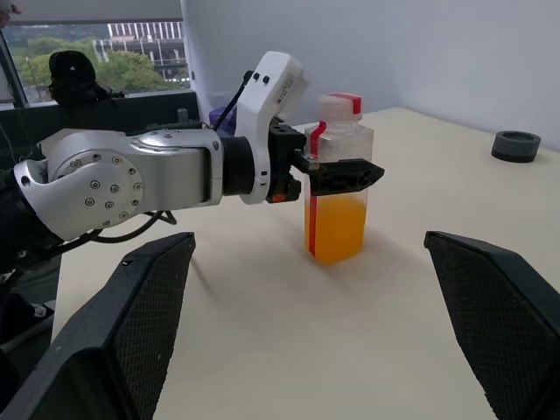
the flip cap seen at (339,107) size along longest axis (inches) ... 1.3
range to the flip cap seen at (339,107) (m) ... 0.276
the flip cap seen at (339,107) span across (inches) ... 0.9
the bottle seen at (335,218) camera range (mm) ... 323
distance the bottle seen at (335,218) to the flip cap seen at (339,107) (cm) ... 10.2
